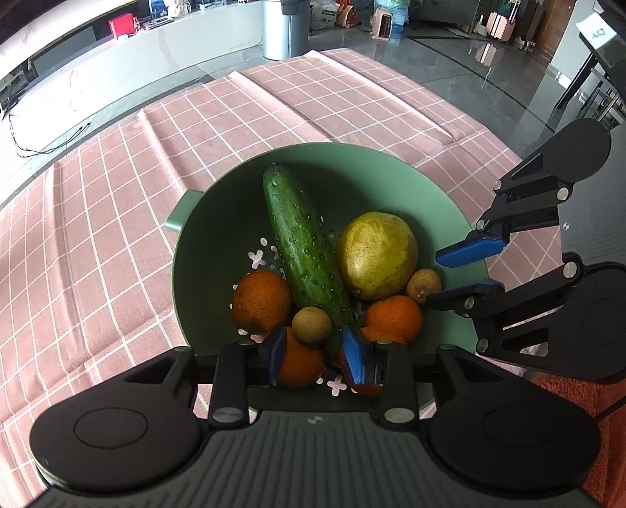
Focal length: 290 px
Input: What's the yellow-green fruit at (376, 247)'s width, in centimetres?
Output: 6.0 centimetres.
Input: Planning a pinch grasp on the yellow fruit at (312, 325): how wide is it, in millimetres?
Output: 24 millimetres.
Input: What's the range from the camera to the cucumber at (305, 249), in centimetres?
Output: 19.3 centimetres.
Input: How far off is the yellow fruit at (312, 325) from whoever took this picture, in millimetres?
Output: 173 millimetres.
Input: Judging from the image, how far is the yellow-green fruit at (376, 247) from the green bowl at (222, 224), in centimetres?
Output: 11.0 centimetres.
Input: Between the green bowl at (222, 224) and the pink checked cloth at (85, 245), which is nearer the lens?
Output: The green bowl.
